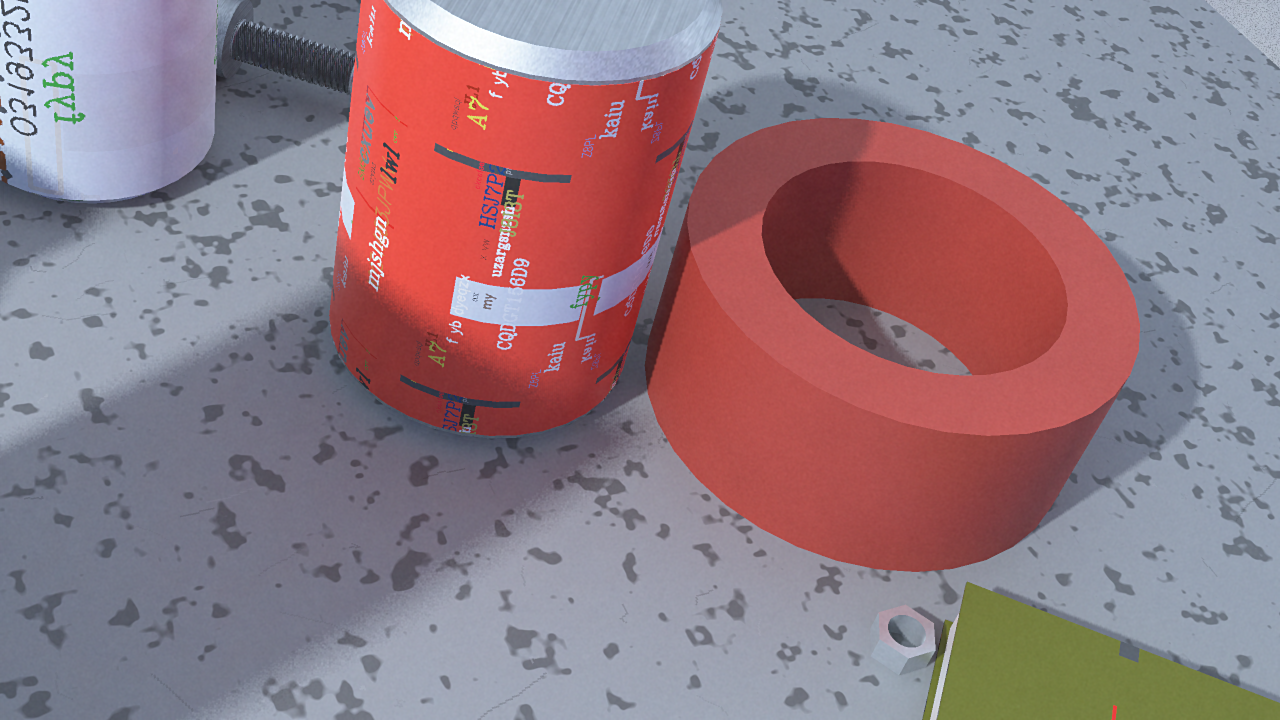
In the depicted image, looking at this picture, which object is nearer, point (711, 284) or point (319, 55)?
point (711, 284)

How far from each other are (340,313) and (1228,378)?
0.822 ft

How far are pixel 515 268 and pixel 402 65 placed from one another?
0.049m

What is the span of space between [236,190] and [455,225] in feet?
0.381

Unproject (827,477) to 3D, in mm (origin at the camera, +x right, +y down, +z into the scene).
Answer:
(42, 26, 357)

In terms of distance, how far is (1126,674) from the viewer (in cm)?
34.7

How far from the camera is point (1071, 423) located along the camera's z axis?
353mm

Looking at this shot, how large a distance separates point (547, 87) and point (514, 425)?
96 millimetres

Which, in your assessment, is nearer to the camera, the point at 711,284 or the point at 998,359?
the point at 711,284

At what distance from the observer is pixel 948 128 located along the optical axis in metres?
0.515

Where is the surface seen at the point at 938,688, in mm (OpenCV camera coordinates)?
(65, 72, 350)

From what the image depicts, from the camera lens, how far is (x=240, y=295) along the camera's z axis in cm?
39.5

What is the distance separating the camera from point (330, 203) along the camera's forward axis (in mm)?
426

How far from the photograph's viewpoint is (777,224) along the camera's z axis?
40.6 cm

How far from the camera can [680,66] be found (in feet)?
1.035

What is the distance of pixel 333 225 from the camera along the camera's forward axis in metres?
0.420

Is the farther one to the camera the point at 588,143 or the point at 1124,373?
the point at 1124,373
